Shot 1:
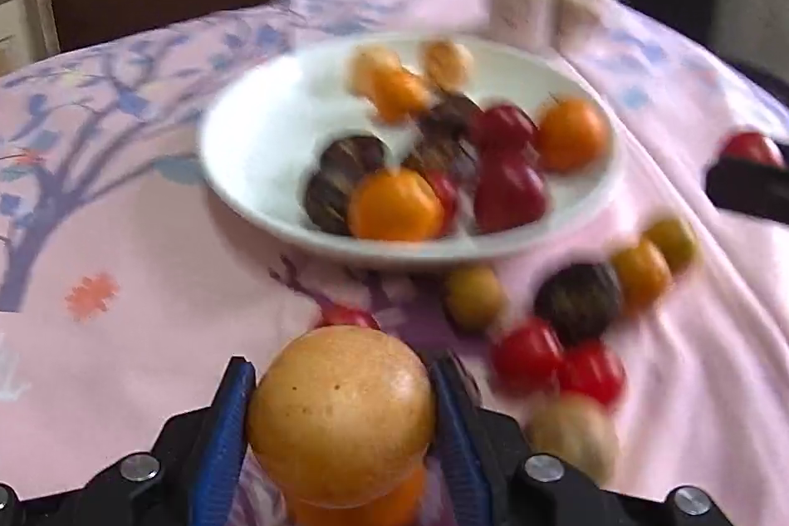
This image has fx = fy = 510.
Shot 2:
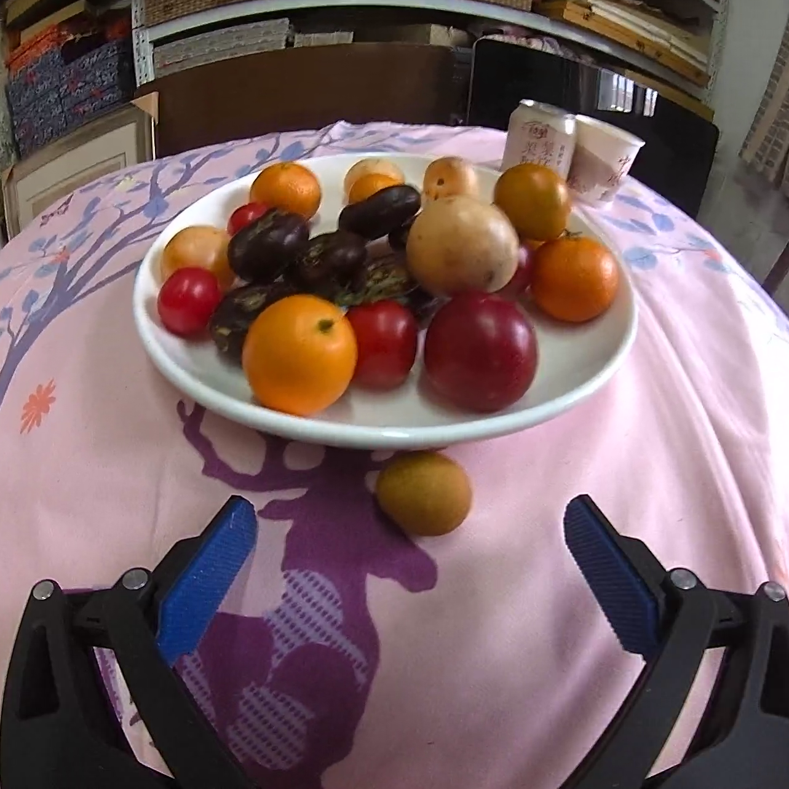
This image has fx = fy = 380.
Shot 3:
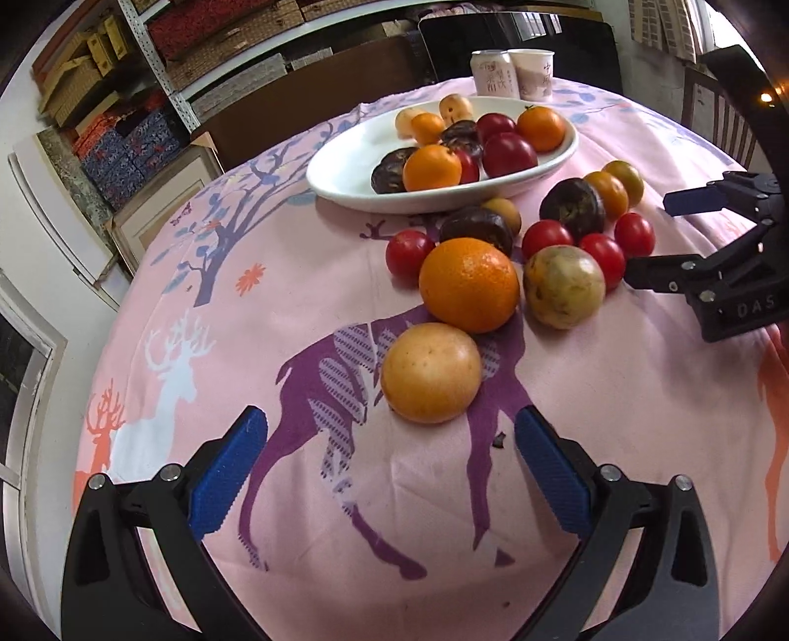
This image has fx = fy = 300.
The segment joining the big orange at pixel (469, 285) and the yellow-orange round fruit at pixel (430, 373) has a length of 4 centimetres.
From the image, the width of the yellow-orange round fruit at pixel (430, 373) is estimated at 4 centimetres.
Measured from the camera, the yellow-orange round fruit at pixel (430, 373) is 11 centimetres away.
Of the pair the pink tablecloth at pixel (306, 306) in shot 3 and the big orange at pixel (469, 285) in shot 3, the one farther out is the pink tablecloth.
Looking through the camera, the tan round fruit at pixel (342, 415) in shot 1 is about 10 centimetres away.
